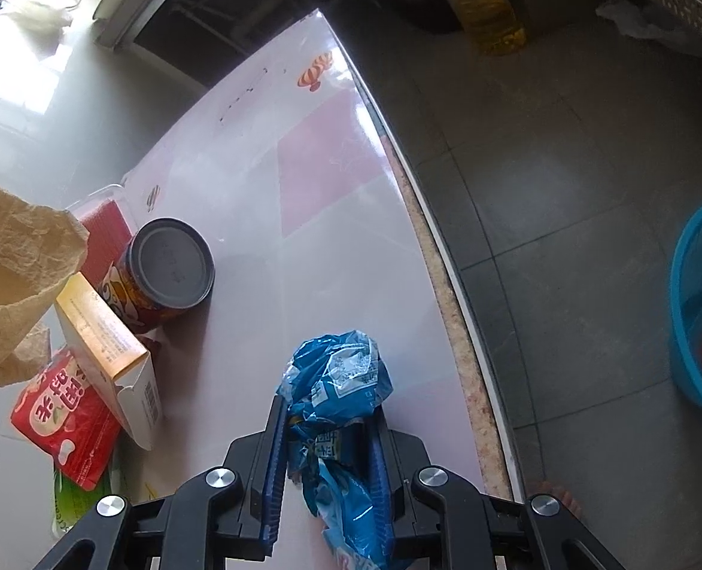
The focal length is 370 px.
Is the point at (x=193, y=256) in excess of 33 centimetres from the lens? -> no
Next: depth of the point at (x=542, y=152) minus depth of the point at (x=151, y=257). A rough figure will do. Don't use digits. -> forty-one centimetres
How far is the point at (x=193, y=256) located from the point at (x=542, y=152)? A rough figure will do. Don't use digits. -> sixty-seven centimetres
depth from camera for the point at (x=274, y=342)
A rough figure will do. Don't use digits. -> seventeen centimetres
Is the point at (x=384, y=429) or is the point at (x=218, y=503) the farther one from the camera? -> the point at (x=384, y=429)
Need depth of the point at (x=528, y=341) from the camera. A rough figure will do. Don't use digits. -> fifty-three centimetres
